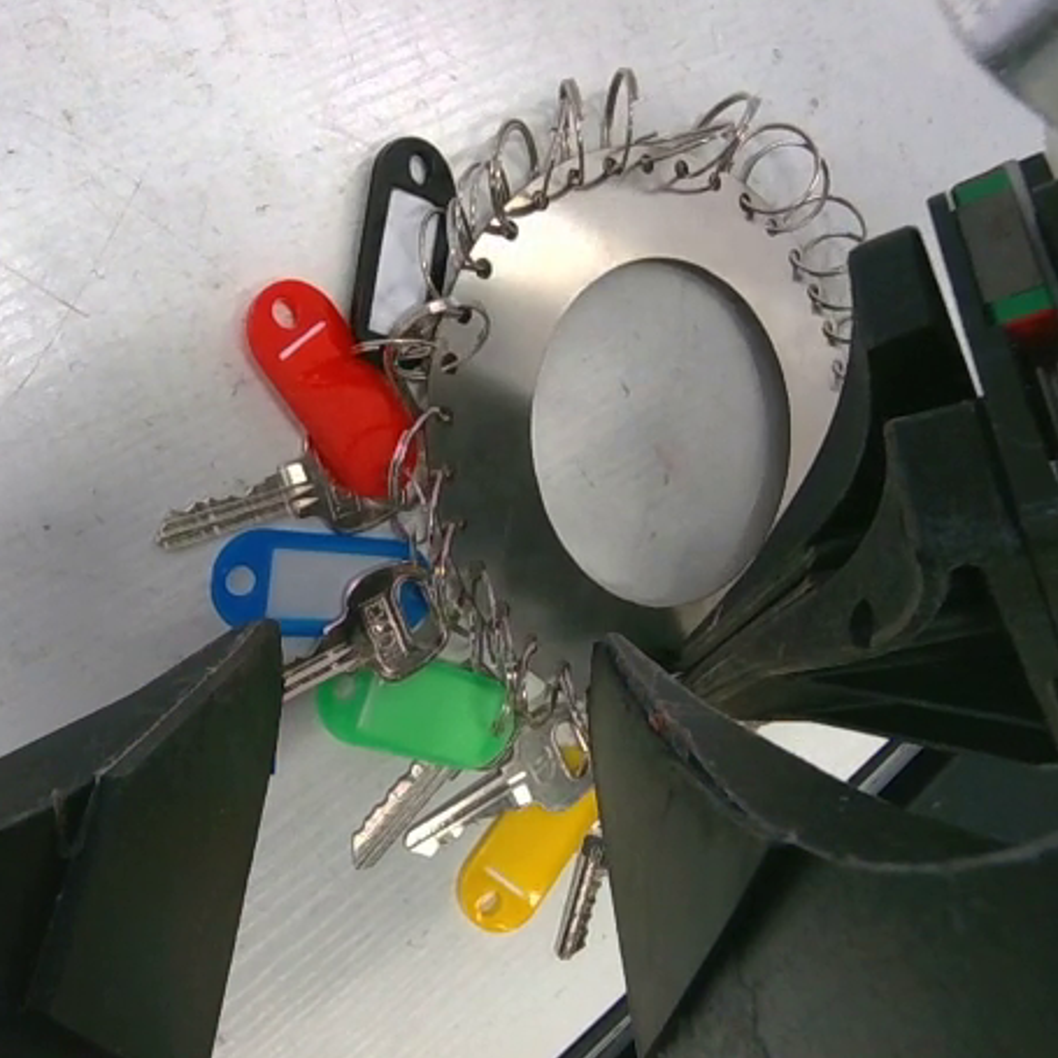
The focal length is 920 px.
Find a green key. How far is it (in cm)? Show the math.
Position in the image: (438, 717)
Endpoints: (404, 757), (425, 666)
Span in the image = sqrt((425 - 404)^2 + (757 - 666)^2) = 93 px
Actual span: about 2.0 cm
Distance = focal length * actual span / span in the image = 920 * 2.0 / 93 = 19.8 cm
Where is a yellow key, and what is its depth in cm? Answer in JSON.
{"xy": [510, 870], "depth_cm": 22.0}
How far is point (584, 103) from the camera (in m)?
0.213
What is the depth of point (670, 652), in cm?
24.0
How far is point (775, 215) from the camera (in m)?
0.247
